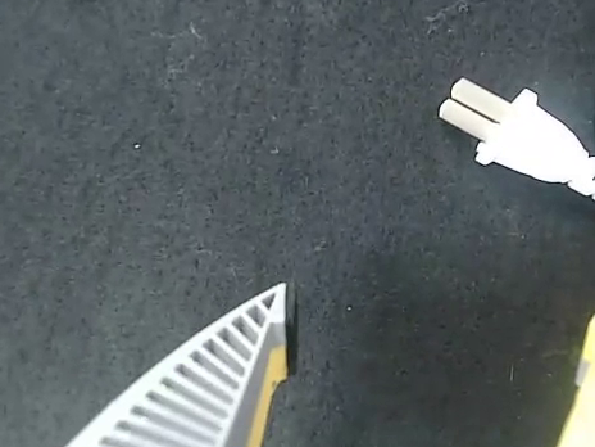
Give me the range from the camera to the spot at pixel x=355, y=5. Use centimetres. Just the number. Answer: 16.9
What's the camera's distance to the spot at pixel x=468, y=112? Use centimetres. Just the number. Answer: 15.0
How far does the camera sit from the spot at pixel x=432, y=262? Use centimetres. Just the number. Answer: 16.0
